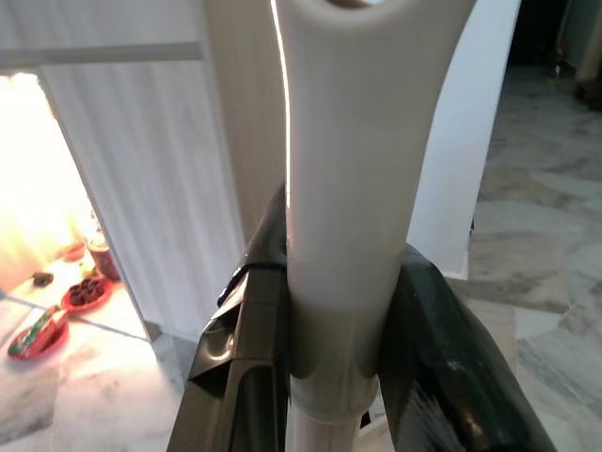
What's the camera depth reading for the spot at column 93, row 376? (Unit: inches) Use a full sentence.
The camera is separated from the spot at column 93, row 376 by 40.0 inches.
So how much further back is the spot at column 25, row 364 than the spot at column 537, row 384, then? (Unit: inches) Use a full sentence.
How much farther the spot at column 25, row 364 is than the spot at column 537, row 384 from the camera: 6.2 inches.
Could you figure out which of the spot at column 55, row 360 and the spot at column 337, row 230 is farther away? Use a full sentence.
Of the spot at column 55, row 360 and the spot at column 337, row 230, the camera is farther from the spot at column 55, row 360.
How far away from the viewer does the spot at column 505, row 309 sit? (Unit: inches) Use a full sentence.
As far as I can tell, the spot at column 505, row 309 is 44.1 inches from the camera.
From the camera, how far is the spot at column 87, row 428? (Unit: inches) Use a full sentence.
Seen from the camera, the spot at column 87, row 428 lies at a depth of 35.2 inches.
